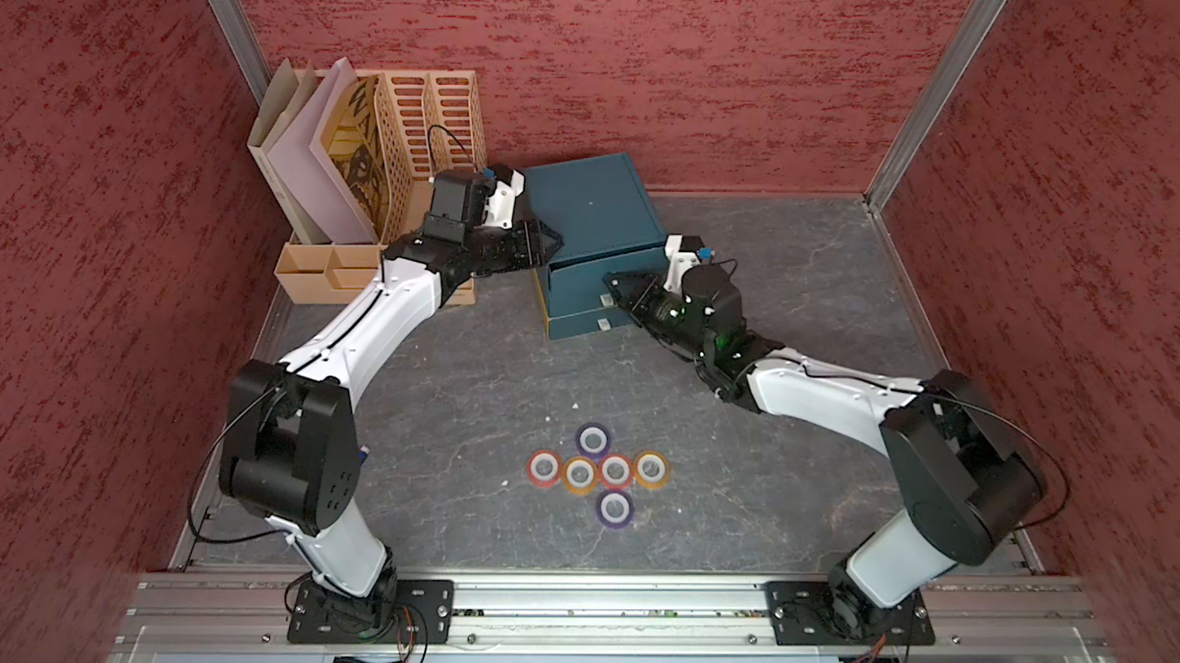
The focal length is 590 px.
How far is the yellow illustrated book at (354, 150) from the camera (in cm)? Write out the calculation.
Actual span ~ 22.4 cm
Endpoints: (348, 84), (361, 215)
Apparent span = sqrt((361 - 348)**2 + (215 - 84)**2) = 132 px
Depth = focal length * actual span / apparent span = 590 * 22.4 / 132 = 100.1 cm
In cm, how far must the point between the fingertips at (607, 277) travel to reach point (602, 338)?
17.8
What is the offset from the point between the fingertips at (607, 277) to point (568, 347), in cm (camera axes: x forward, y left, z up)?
13.0, 5.8, -12.5
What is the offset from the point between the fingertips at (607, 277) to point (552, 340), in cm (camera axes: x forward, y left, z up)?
13.2, 8.5, -11.3
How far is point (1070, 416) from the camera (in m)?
0.790
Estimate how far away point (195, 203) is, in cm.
88.2
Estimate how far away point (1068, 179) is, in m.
0.800
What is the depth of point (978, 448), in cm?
50.3
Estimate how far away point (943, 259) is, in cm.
106.4
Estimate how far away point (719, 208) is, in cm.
122.6
